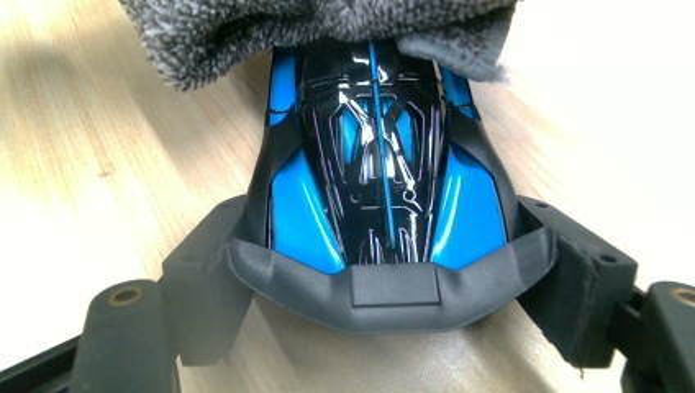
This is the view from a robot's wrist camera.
- distance camera to point column 205, row 177: 12.1 centimeters
- line length point column 266, row 177 to point column 53, row 343: 7.8 centimeters
- viewer distance to point column 53, row 343: 9.6 centimeters
